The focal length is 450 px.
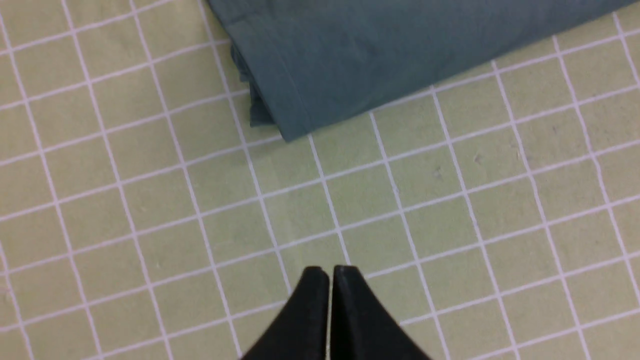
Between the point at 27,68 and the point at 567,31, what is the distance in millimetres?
397

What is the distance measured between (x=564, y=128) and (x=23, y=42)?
401 mm

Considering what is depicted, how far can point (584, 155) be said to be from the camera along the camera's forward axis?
0.328 meters

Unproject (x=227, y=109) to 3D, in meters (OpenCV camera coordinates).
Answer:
(-0.070, -0.056, 0.330)

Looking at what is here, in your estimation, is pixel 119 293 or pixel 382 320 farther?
pixel 119 293

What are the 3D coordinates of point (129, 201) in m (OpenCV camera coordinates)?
(-0.140, 0.012, 0.329)

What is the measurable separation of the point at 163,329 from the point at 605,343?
31.6 centimetres

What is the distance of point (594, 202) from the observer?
326 millimetres

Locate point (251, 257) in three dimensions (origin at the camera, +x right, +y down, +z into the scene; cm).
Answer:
(-5.1, 5.2, 32.6)

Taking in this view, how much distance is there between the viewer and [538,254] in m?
0.325

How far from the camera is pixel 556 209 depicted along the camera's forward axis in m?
0.326

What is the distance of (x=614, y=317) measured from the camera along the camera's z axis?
0.323 meters

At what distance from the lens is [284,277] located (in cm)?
32.5

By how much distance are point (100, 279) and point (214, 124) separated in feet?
0.453

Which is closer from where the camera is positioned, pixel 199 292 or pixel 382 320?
pixel 382 320

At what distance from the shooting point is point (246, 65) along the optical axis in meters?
0.330

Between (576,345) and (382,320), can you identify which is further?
(576,345)

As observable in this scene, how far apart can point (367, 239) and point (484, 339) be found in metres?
0.109

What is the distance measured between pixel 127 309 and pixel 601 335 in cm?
33.9

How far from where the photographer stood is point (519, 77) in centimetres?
33.0

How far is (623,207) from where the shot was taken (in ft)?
1.070
